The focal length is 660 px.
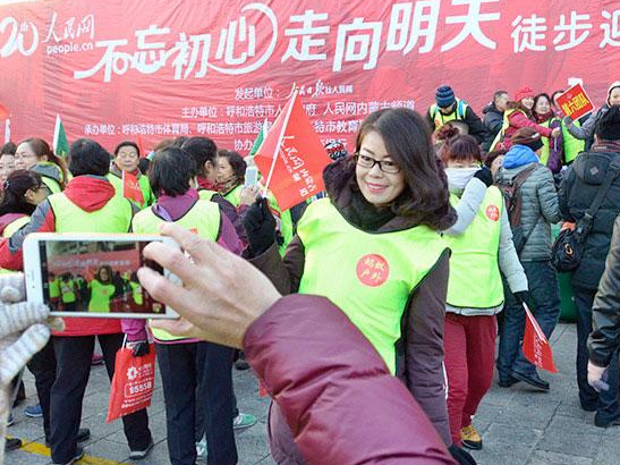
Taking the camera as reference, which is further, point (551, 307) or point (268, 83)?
point (268, 83)

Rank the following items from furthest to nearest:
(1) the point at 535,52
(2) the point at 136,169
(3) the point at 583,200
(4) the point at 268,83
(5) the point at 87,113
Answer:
(5) the point at 87,113, (4) the point at 268,83, (1) the point at 535,52, (2) the point at 136,169, (3) the point at 583,200

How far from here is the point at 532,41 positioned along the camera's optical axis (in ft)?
24.7

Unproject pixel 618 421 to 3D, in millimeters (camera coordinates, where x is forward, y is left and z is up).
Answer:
(4055, -1925, -1179)

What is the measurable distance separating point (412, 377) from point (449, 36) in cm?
659

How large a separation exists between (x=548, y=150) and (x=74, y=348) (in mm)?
5463

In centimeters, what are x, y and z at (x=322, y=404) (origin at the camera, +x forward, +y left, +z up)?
(78, -2, -20)

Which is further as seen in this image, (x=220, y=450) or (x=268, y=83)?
(x=268, y=83)

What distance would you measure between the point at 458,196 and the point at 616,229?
1171mm

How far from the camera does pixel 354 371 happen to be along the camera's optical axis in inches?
31.3

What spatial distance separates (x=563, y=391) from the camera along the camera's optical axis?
4669mm

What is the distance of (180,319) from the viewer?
1.08 metres

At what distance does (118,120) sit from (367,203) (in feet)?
30.9

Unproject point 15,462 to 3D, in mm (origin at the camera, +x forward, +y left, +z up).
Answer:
(3980, 1689, -1319)

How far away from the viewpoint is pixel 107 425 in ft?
14.6

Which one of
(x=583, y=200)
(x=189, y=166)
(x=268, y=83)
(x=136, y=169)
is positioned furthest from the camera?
(x=268, y=83)

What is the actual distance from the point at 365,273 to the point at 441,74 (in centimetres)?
650

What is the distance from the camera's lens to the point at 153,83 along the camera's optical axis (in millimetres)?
10569

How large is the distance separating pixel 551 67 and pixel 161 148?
5292 millimetres

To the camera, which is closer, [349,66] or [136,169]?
[136,169]

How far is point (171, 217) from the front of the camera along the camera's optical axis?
3.33 meters

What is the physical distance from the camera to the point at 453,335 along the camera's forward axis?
366 centimetres

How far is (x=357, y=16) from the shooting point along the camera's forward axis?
8.66 metres
